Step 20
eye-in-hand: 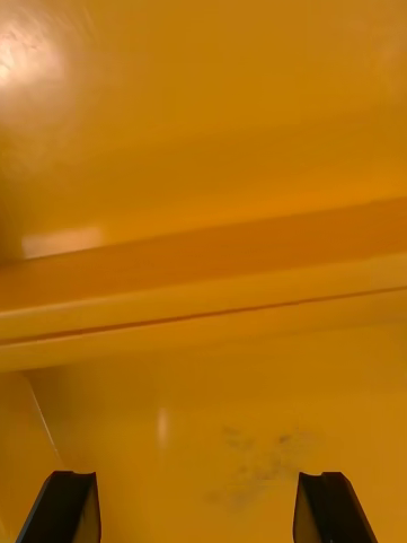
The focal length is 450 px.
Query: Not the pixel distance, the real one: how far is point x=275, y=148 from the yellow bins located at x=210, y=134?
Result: 34 millimeters
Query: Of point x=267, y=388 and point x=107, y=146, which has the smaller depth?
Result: point x=107, y=146
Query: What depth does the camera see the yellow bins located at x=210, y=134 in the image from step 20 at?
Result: 229 millimeters
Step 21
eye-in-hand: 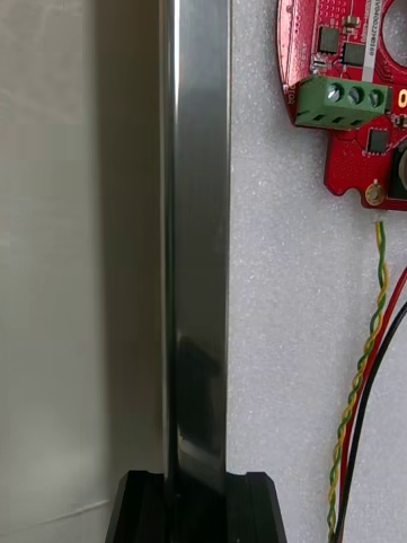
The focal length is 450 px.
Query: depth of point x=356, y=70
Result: 127 millimeters
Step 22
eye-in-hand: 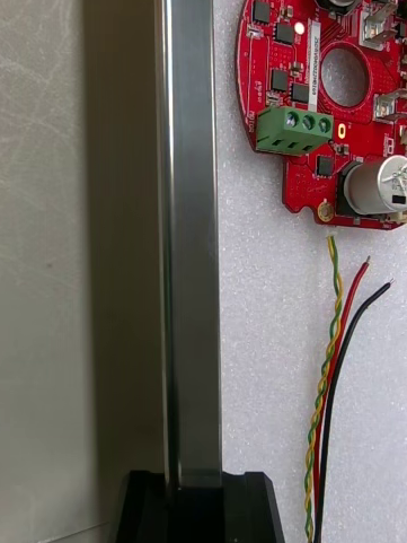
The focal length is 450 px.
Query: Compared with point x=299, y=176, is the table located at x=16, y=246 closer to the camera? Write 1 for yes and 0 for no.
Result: 1
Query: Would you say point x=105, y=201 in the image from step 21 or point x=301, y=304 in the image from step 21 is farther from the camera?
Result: point x=301, y=304 in the image from step 21
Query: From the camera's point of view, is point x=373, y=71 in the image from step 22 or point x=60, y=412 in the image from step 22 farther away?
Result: point x=373, y=71 in the image from step 22
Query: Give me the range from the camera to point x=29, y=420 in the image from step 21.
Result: 101 millimeters
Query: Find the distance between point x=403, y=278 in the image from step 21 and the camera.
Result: 147 millimeters
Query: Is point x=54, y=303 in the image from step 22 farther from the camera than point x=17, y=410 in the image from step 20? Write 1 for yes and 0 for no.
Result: 0
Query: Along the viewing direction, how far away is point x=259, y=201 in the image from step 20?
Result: 239 millimeters
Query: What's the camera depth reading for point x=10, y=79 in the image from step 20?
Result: 227 millimeters
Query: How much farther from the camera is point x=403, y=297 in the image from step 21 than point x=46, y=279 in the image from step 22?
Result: 47 millimeters
